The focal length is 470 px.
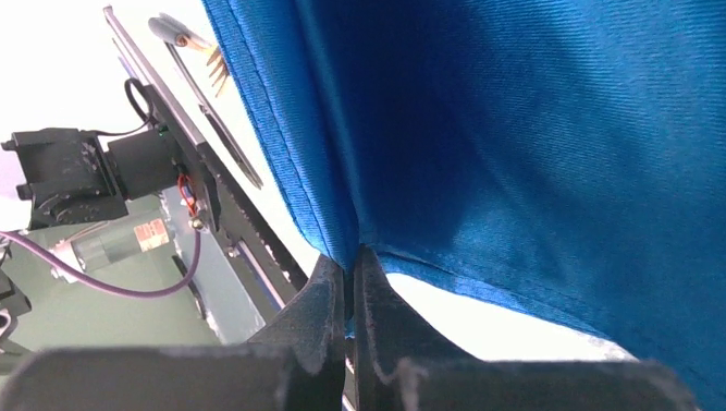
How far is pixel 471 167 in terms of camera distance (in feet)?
0.413

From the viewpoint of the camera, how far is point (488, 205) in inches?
5.00

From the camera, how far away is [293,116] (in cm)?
11.9

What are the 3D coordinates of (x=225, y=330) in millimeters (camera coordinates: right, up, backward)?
(-216, -197, -737)

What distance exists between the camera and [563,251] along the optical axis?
0.367 feet

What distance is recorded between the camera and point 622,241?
98 millimetres

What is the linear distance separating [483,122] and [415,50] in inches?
1.09

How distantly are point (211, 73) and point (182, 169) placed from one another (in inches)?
7.24

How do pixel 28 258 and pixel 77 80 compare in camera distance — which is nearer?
pixel 77 80

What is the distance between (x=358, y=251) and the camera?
0.435ft

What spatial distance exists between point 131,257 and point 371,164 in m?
0.892

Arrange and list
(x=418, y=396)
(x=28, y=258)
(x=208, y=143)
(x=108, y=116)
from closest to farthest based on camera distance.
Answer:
(x=418, y=396)
(x=208, y=143)
(x=108, y=116)
(x=28, y=258)

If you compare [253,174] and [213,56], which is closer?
[213,56]

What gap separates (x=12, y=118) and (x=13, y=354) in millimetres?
438

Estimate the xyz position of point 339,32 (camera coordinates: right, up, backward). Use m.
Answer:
(-0.007, 0.049, -0.131)

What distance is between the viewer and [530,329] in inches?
5.49

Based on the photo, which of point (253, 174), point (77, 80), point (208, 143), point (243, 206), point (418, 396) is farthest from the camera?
point (77, 80)

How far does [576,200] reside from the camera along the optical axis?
4.03 inches

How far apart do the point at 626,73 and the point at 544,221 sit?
1.59 inches

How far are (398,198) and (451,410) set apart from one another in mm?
121

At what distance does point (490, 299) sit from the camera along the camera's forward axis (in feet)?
0.466

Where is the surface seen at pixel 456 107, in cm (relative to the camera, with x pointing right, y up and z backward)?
(2.4, 2.5, -12.2)
